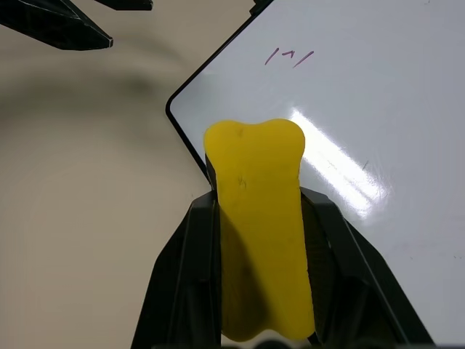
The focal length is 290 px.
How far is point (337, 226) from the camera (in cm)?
7.2
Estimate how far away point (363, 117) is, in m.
0.16
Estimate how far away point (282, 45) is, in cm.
20.6
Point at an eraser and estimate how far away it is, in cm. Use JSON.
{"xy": [261, 241], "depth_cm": 8.1}
